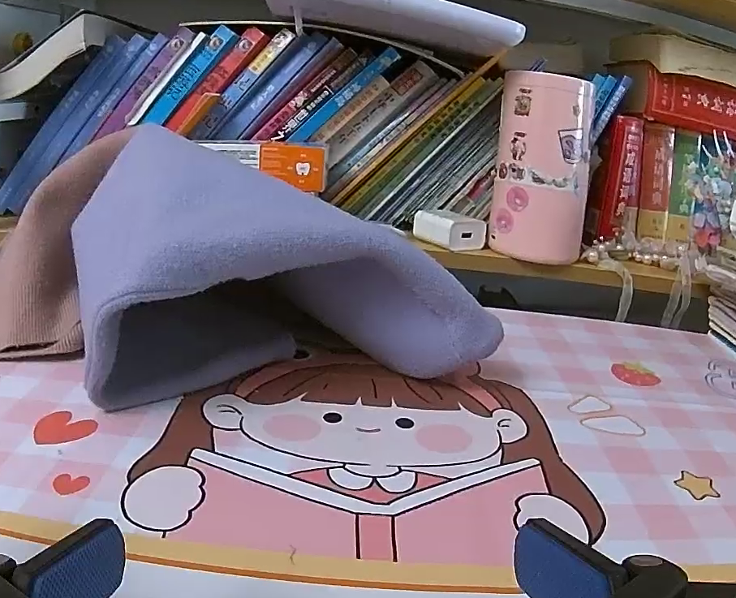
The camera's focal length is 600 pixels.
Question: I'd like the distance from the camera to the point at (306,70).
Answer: 53.5 centimeters

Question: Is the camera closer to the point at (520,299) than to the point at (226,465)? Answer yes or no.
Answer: no

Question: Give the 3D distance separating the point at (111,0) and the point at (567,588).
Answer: 73.3 centimeters

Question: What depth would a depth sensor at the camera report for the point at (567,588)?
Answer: 10.1 centimeters

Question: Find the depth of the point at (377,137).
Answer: 55.8 centimeters

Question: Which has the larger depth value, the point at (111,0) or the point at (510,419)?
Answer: the point at (111,0)

